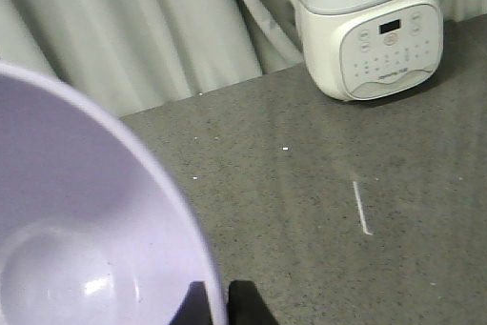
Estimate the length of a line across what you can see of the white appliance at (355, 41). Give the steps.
Real size ≈ 20.8 cm
Endpoints: (302, 41), (441, 41)
Apparent size = 441 - 302 = 139 px
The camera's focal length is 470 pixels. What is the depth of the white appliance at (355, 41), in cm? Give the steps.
Depth = focal length · real size / apparent size = 470 · 20.8 / 139 = 70.3 cm
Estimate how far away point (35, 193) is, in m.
0.160
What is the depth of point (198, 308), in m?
0.099
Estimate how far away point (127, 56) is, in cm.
91.2
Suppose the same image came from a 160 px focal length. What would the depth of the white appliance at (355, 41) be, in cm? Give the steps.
Depth = focal length · real size / apparent size = 160 · 20.8 / 139 = 23.9 cm
